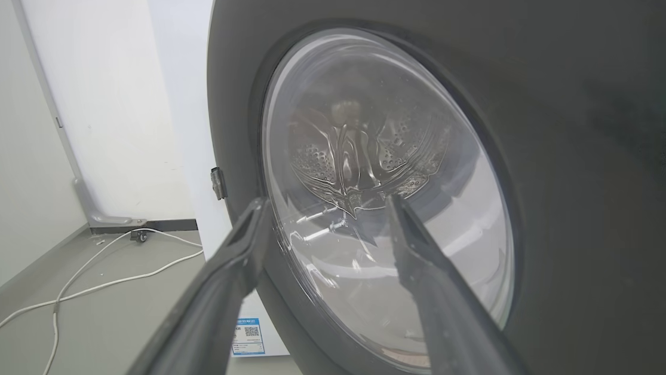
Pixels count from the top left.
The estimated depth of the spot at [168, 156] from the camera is 105.8 cm.
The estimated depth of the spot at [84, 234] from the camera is 111.4 cm.
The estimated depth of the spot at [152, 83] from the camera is 95.4 cm.
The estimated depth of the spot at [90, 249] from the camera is 107.7 cm.
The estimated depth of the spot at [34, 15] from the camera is 85.1 cm.
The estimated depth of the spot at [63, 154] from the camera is 101.1 cm.
